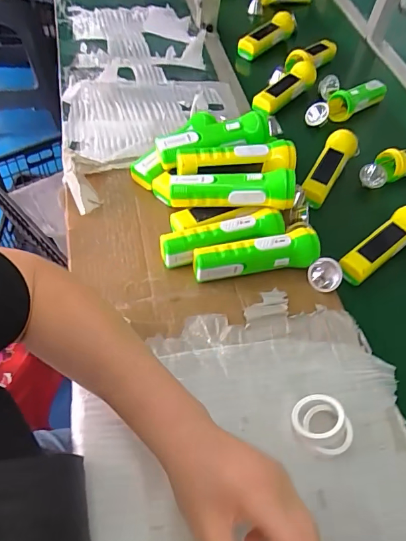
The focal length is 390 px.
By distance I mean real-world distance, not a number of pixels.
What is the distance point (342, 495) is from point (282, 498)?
16.8 cm

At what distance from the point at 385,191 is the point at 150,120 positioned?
0.40m

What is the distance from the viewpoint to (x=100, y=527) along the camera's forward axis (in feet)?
1.04

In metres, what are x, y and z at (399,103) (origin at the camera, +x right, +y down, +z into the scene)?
(0.359, -0.297, 0.746)

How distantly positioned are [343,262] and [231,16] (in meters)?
0.69

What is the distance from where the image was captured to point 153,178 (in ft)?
1.85

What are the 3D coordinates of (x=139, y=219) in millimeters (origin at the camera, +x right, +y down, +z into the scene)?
(-85, -64, 560)

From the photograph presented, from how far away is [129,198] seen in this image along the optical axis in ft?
1.92

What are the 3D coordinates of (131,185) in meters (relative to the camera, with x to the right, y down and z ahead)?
(-0.101, -0.116, 0.599)

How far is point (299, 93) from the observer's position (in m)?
0.74

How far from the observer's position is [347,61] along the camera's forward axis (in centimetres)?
98.2

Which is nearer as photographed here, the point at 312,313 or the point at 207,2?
the point at 312,313

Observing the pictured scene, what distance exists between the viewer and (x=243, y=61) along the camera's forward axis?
0.81 meters

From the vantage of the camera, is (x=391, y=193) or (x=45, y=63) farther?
(x=45, y=63)

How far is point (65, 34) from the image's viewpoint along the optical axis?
726mm

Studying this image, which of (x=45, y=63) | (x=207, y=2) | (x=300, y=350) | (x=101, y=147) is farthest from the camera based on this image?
(x=45, y=63)

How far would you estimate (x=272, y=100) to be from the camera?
711 mm

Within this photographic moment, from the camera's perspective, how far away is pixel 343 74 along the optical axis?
98.0 centimetres

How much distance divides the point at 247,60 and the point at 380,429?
706 mm

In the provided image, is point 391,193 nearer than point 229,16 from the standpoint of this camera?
Yes

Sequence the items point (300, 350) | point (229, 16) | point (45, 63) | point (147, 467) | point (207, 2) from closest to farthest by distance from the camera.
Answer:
point (147, 467)
point (300, 350)
point (207, 2)
point (229, 16)
point (45, 63)

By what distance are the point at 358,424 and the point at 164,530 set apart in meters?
0.22

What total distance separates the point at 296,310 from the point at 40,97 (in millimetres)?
1307
